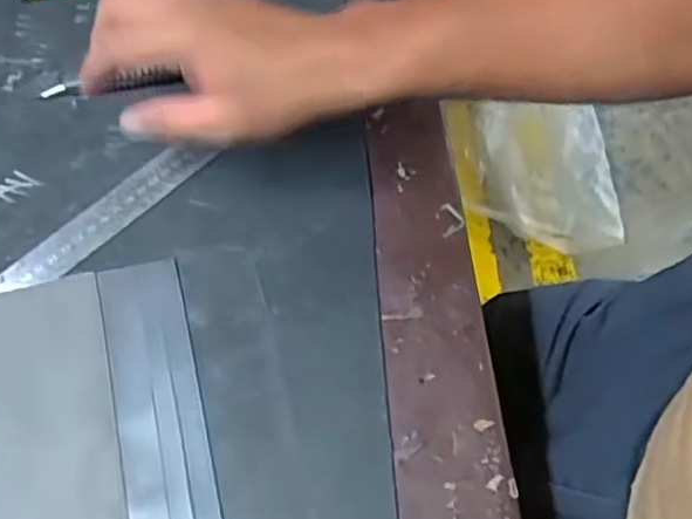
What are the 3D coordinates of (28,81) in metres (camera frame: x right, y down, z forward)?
(-0.230, -0.128, 0.490)

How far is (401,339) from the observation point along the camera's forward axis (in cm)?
39.5

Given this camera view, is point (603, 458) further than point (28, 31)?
No

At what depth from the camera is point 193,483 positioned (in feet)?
1.137

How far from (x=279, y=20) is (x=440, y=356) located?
0.201m

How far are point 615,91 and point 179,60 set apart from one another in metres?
0.239

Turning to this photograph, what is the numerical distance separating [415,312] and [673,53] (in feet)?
0.622

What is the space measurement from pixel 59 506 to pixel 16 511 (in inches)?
0.86

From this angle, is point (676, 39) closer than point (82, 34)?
Yes

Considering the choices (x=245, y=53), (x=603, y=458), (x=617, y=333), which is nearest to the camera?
(x=245, y=53)

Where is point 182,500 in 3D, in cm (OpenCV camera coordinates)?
(-8.4, 12.3, 34.3)

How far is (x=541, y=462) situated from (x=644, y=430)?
10.8cm

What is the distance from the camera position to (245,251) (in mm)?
423

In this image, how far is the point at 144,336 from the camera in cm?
38.1

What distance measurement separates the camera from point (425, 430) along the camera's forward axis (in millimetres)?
371

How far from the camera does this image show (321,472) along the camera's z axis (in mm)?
352

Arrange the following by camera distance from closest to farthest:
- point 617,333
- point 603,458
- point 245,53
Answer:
point 245,53, point 603,458, point 617,333

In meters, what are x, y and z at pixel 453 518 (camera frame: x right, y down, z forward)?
(0.054, 0.132, 0.349)

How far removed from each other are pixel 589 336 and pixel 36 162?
1.321ft

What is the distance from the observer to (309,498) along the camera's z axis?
1.135 ft

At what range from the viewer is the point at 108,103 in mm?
466

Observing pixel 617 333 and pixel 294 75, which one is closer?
pixel 294 75

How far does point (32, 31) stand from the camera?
20.25 inches
